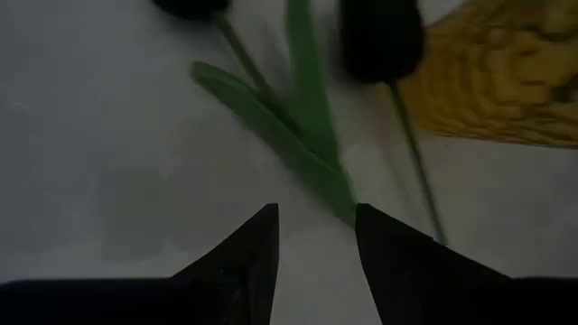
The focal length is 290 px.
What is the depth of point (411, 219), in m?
0.163
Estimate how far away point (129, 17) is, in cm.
11.8
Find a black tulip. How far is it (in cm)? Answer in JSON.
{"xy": [382, 26], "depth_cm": 10.9}
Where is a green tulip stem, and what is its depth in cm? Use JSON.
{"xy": [400, 106], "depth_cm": 13.5}
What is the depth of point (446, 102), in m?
0.118
